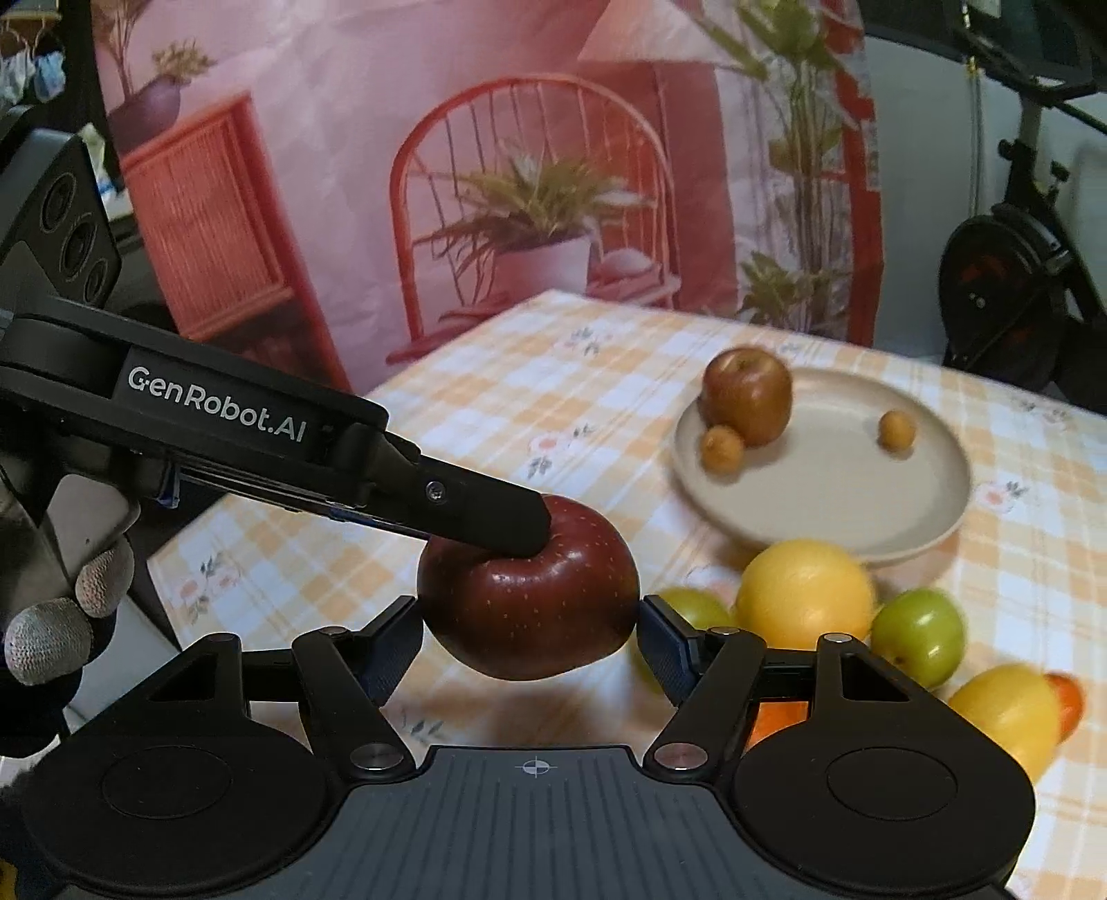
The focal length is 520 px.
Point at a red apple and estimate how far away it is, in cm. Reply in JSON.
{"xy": [547, 613], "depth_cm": 12.1}
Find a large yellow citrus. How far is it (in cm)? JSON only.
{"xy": [801, 592], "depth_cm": 17.7}
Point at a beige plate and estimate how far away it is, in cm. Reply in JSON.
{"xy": [824, 482], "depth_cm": 27.9}
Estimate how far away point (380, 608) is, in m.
0.280
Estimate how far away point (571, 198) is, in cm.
64.2
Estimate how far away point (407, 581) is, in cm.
29.4
